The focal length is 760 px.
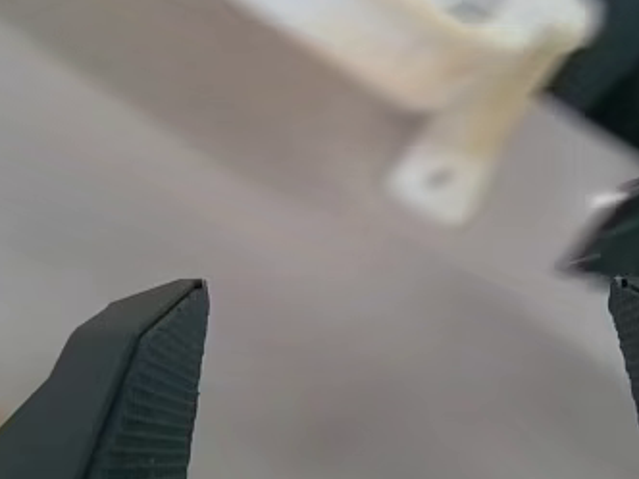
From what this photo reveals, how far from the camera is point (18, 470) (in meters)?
0.063

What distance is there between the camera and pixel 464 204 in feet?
1.321

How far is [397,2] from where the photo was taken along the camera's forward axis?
27.3 cm

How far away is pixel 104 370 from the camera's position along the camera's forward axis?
0.073m

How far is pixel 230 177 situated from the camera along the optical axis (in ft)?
1.074

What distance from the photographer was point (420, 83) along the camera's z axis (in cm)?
30.0

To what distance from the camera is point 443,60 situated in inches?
11.40

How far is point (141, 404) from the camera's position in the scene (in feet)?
0.241

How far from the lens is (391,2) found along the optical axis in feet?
0.899
